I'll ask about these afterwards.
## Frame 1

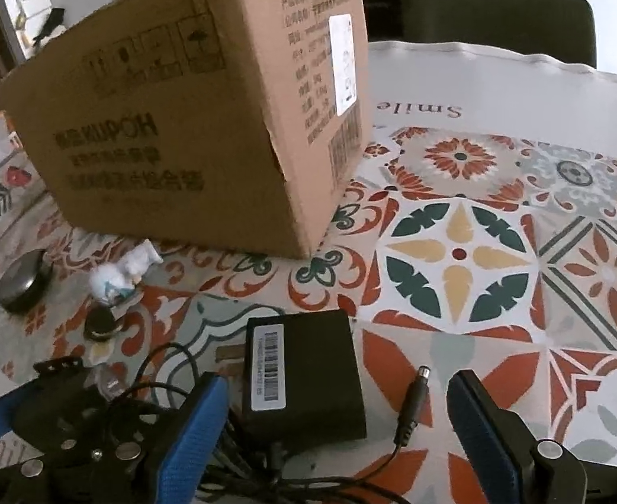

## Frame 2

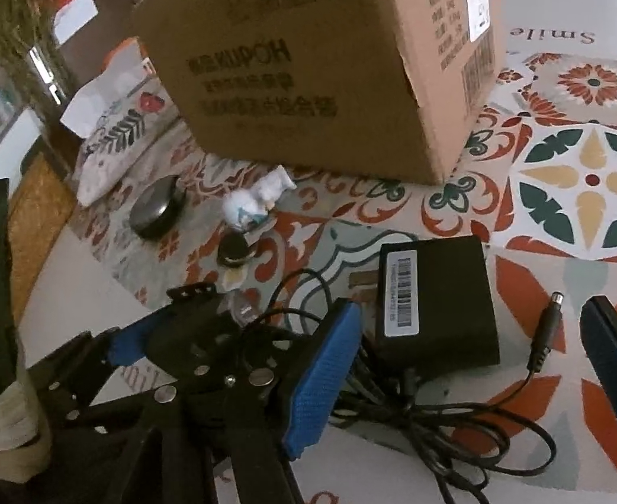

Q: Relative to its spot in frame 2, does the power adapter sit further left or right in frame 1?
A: left
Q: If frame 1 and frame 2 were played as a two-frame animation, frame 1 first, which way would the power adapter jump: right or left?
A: right
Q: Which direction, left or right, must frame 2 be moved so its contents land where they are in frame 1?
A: left
